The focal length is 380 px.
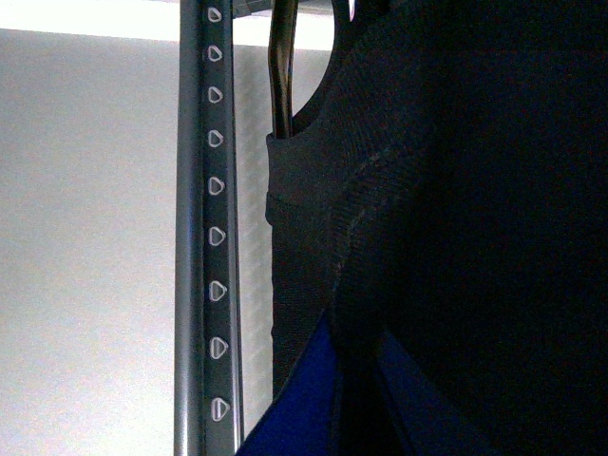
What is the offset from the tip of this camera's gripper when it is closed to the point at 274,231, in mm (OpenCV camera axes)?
(-22, -19, 45)

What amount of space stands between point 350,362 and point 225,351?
298 mm

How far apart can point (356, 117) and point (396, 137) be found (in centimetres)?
1.2

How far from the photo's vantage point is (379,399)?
69 mm

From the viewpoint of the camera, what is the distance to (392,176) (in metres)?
0.06

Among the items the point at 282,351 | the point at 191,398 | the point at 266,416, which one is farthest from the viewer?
the point at 191,398

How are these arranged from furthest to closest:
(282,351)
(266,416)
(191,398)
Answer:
(191,398)
(282,351)
(266,416)

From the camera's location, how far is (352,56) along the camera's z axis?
7.6 centimetres

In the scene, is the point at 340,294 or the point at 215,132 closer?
the point at 340,294

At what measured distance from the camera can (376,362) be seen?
71 millimetres

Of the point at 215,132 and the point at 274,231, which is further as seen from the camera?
the point at 215,132

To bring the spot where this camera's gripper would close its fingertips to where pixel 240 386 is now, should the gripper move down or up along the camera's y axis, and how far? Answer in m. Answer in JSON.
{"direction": "down", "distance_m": 0.122}

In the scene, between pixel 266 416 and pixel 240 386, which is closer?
pixel 266 416

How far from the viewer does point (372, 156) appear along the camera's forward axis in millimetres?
66

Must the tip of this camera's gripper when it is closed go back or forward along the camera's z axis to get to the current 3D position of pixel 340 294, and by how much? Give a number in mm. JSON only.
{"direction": "back", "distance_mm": 30}

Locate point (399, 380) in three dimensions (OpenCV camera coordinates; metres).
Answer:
(0.017, 0.026, 0.068)

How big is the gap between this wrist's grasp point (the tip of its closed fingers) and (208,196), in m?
0.31

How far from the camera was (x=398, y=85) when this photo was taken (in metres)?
0.07

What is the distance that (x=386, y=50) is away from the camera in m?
0.07

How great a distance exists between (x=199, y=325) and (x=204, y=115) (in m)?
0.23

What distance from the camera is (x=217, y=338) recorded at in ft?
1.14

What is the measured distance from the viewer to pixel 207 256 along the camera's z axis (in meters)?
0.37

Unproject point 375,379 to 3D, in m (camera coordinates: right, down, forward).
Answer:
(0.013, 0.027, 0.071)

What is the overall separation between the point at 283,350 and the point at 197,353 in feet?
0.76

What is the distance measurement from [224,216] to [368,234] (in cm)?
33.0

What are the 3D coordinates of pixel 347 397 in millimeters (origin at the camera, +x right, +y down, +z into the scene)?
(9, 32, 74)
